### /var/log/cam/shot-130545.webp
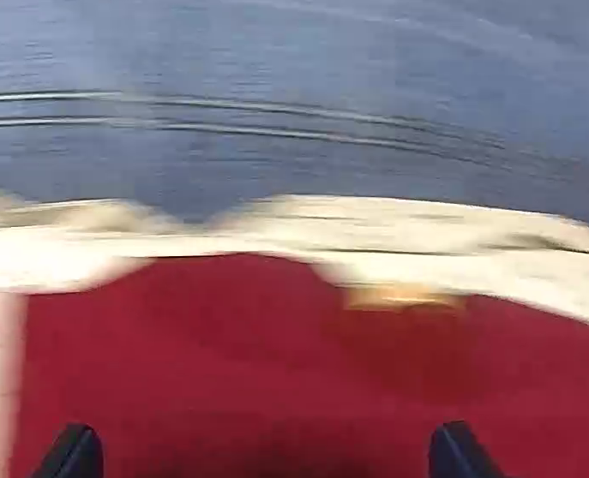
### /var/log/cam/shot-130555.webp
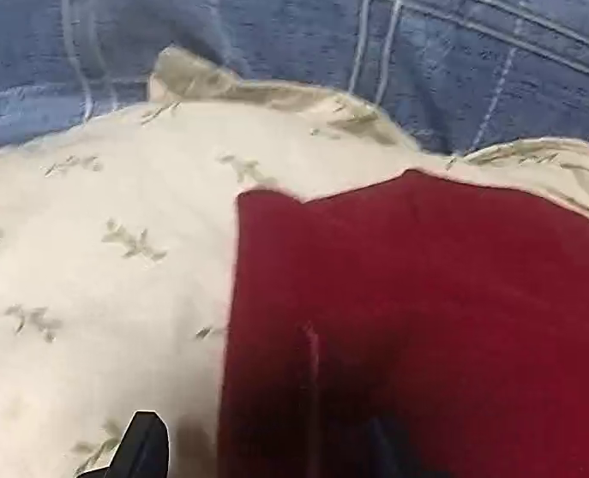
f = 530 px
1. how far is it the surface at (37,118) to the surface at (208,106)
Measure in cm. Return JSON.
{"result_cm": 11}
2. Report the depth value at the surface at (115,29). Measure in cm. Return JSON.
{"result_cm": 27}
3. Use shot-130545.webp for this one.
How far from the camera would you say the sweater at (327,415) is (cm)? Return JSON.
{"result_cm": 25}
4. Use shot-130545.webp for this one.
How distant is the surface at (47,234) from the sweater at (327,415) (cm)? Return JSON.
{"result_cm": 21}
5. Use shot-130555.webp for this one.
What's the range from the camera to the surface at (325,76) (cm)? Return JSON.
{"result_cm": 29}
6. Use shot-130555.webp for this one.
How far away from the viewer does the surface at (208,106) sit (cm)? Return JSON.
{"result_cm": 27}
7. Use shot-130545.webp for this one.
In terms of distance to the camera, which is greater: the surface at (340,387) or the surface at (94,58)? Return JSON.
{"result": "surface at (94,58)"}
